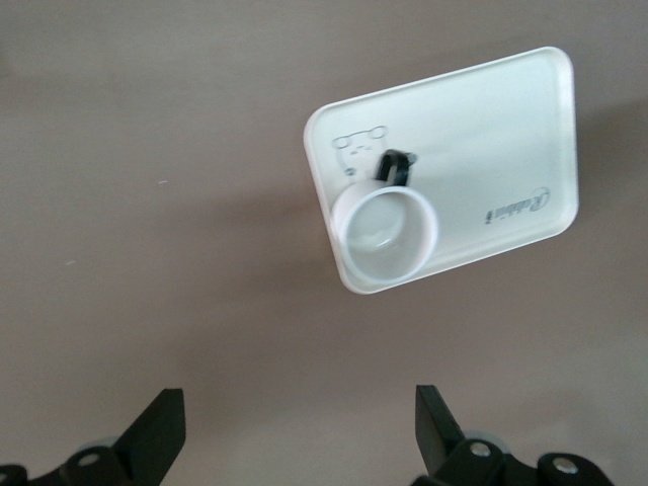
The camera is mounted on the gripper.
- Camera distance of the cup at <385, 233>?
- 46.0 centimetres
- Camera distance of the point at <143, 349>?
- 45.2 centimetres
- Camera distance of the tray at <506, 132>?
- 44.8 centimetres
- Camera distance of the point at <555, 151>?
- 46.5 centimetres
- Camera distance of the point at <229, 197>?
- 41.9 centimetres
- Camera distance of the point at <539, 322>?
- 53.6 centimetres
